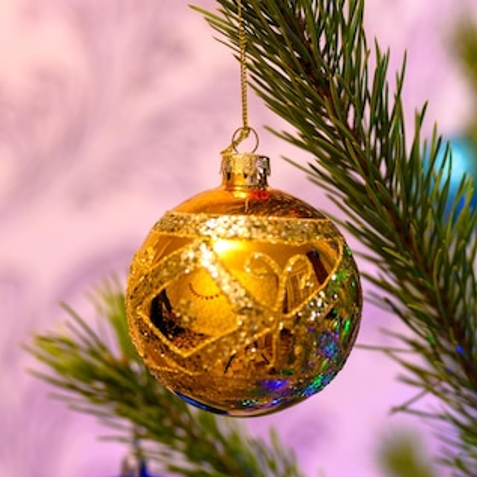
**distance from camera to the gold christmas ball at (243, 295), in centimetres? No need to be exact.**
~35 cm.

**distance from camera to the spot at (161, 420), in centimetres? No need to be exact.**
~45 cm.

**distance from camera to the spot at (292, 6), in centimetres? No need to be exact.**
~35 cm.

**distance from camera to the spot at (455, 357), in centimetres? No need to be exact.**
~39 cm.

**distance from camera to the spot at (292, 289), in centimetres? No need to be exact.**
~36 cm.

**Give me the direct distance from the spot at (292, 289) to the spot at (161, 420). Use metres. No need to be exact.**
~0.12 m.

